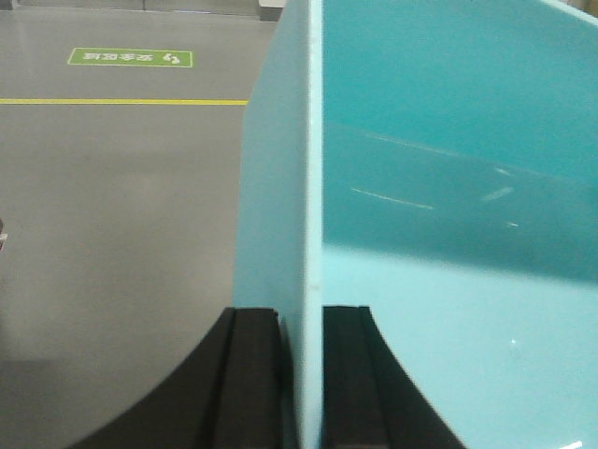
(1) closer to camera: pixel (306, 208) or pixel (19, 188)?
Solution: Pixel (306, 208)
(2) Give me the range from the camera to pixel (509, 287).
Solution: 23.9 cm
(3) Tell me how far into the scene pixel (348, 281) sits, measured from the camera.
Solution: 19.5 cm
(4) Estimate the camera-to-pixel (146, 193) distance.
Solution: 181.6 cm
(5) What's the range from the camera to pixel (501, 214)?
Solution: 26.5 cm
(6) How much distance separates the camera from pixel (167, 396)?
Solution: 8.1 cm
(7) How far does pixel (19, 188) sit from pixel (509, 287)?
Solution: 193.2 cm
